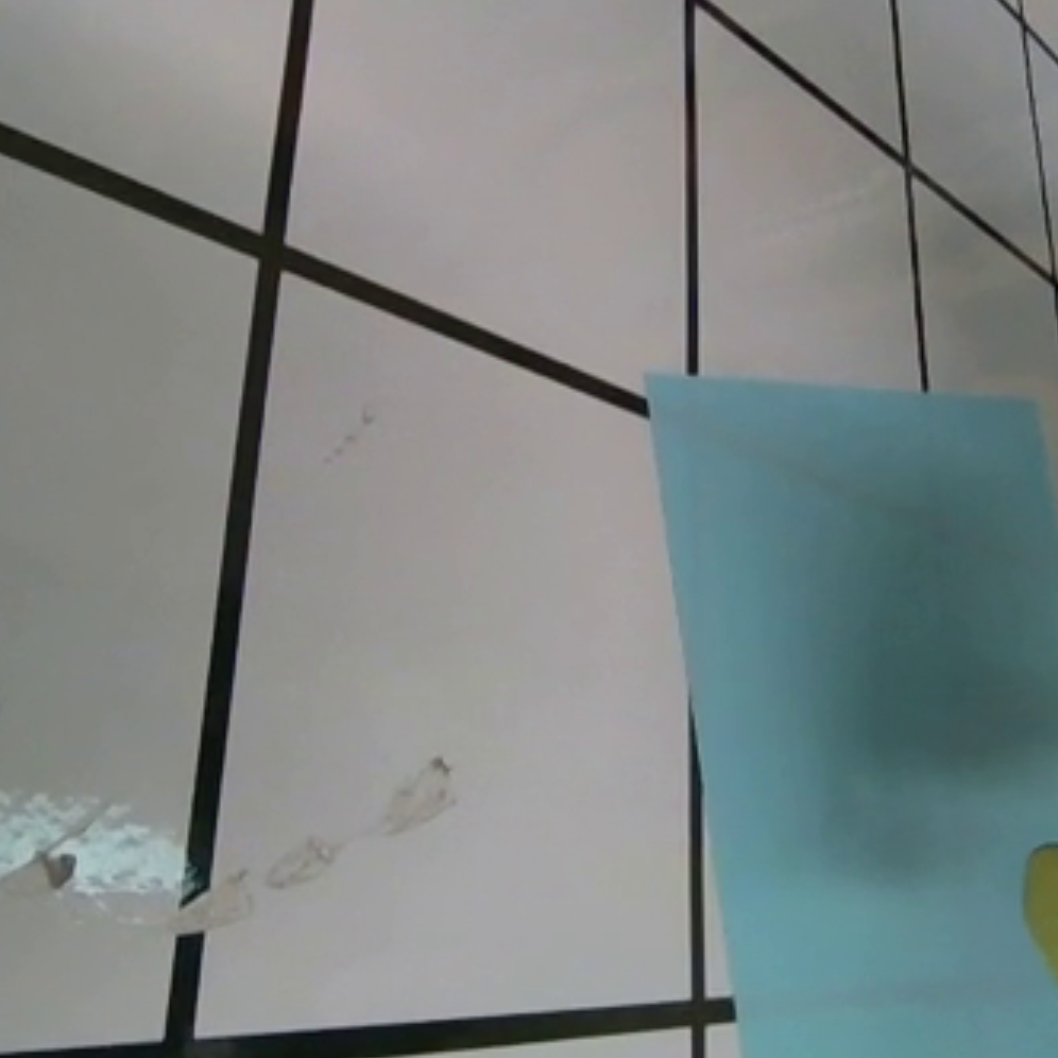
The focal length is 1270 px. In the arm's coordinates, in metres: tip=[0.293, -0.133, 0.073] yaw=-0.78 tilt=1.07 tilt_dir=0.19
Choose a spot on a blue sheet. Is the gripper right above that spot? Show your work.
Blue sheet: pixel (897, 705)
Where the gripper would land: (44, 802)
Error right in the image: about 0.197 m
Error up in the image: about 0.020 m
Image right, in the arm's axes = (cos(yaw), sin(yaw)) = (cos(-0.78), sin(-0.78)) = (0.711, -0.703)
Image up, in the arm's axes = (-sin(yaw), cos(yaw)) = (0.703, 0.711)
Move = error right * image right + error up * image up = 0.197 * (0.711, -0.703) + 0.020 * (0.703, 0.711) = (0.154, -0.124) m
Target = tip + move = (0.293, -0.133) + (0.154, -0.124) = (0.447, -0.257) m
Length of the move = sqrt(0.154^2 + (-0.124)^2) = 0.198 m
Lined up (within 0.02 m)? 0.198 >= 0.02, so no
